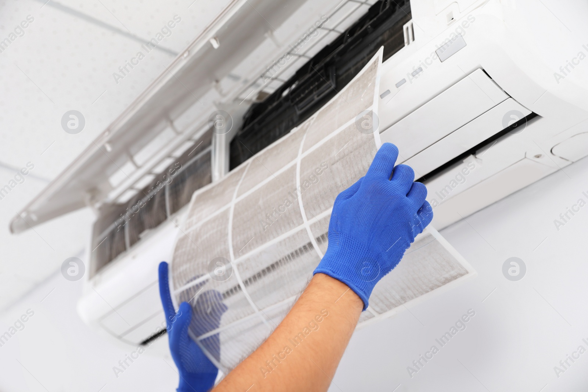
Q: depth of the blue work glove @ <375, 224>
In cm, please. Number only.
A: 56.2
Q: Looking at the blue work glove @ <375, 224>, how wide is it, in cm? Number only.
A: 9.5
